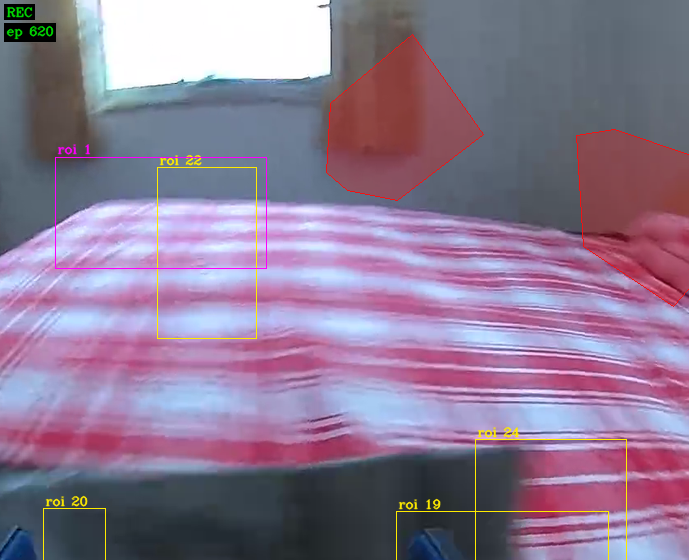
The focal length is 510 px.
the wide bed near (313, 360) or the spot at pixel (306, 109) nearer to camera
Checking the wide bed near (313, 360) against the spot at pixel (306, 109), the one with less depth is the wide bed near (313, 360).
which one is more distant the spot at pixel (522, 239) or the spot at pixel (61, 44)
Between the spot at pixel (522, 239) and the spot at pixel (61, 44), the greater distance from the camera belongs to the spot at pixel (61, 44).
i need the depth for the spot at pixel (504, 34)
Along the camera's viewing axis, the spot at pixel (504, 34) is 1.8 m out.
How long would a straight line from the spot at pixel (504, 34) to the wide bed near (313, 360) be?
As the crow flies, the spot at pixel (504, 34) to the wide bed near (313, 360) is 1.9 m.
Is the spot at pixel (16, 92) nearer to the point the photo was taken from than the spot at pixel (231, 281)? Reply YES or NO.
NO
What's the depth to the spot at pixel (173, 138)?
The z-distance from the camera to the spot at pixel (173, 138) is 1.9 m.
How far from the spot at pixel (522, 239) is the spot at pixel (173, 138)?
The spot at pixel (173, 138) and the spot at pixel (522, 239) are 1.4 m apart.
